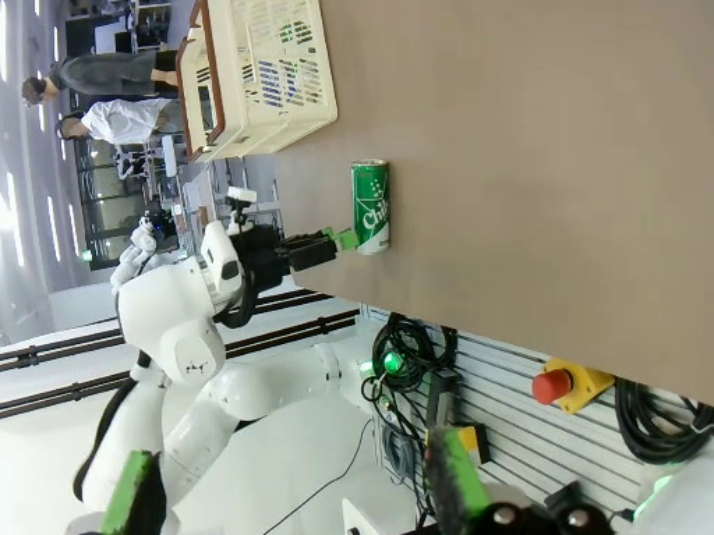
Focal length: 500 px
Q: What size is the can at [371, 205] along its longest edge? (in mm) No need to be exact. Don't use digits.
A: One hundred thirty-nine millimetres.
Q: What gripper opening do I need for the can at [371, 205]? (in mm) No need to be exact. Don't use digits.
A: Fifty-three millimetres.
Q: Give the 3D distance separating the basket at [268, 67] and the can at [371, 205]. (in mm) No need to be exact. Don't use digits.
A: Two hundred eighty-nine millimetres.
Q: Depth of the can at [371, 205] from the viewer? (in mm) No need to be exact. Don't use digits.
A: Seven hundred eight millimetres.
